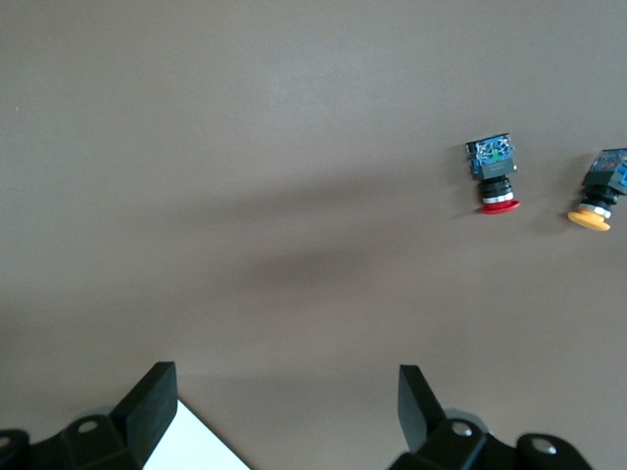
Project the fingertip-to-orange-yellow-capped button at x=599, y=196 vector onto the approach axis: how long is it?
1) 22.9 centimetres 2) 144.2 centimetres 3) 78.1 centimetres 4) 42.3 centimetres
1)
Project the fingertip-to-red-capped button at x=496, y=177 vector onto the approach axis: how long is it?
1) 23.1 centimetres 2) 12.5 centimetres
1)
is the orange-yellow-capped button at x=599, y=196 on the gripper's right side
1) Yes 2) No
1)
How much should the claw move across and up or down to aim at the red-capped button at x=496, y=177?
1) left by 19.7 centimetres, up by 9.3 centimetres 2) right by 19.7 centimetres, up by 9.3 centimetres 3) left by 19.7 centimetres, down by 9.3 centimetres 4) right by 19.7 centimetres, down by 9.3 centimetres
2)
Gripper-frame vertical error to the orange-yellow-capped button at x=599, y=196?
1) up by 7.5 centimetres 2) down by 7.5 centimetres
1)
